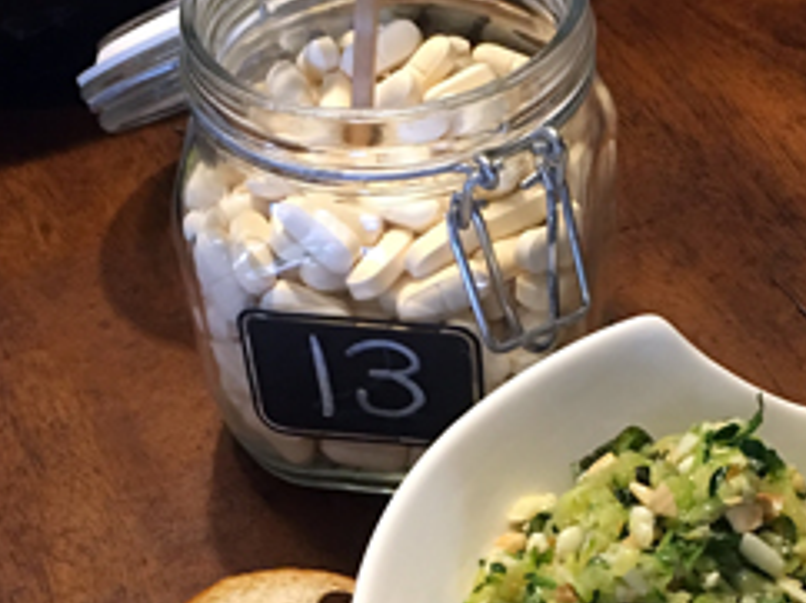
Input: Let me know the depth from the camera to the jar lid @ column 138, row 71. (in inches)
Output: About 18.9 in.
